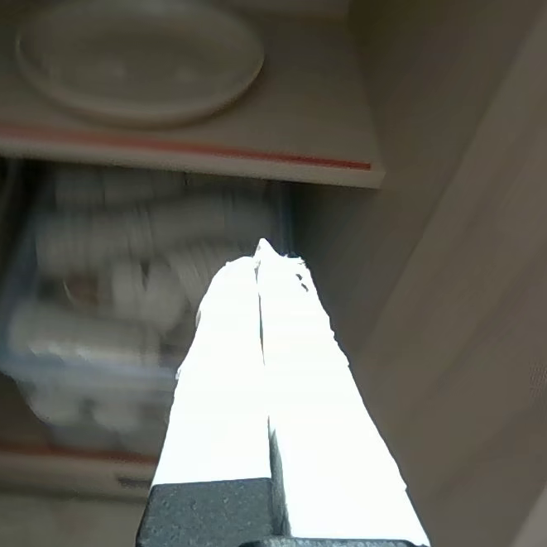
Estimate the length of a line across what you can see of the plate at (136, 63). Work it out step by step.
Actual span: about 19.5 cm
Opposite edges: (21, 63), (263, 63)
Apparent span = 263 - 21 = 242 px
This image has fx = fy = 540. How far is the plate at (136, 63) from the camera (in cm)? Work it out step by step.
Depth = focal length * actual span / apparent span = 540 * 19.5 / 242 = 43.5 cm
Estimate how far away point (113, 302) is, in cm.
56.2
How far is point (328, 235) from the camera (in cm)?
52.2
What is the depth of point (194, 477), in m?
0.075
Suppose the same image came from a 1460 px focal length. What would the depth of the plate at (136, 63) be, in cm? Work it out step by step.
Depth = focal length * actual span / apparent span = 1460 * 19.5 / 242 = 117.6 cm
